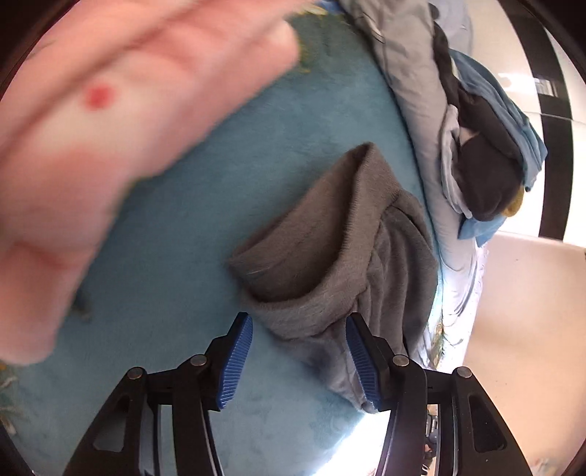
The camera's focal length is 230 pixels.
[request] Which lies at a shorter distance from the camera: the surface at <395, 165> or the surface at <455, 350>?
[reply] The surface at <395, 165> is nearer the lens.
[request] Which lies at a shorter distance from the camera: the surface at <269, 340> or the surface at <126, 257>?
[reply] The surface at <126, 257> is nearer the lens.
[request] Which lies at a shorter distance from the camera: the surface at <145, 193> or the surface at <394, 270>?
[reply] The surface at <145, 193> is nearer the lens.
